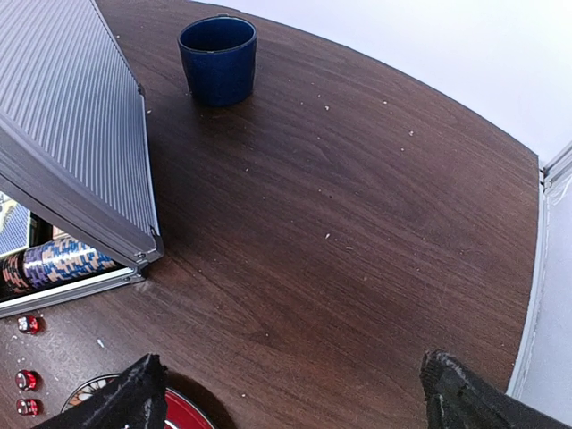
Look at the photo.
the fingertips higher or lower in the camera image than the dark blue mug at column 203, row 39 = lower
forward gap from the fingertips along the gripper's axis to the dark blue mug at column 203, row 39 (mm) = 316
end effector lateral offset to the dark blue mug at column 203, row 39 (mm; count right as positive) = -110
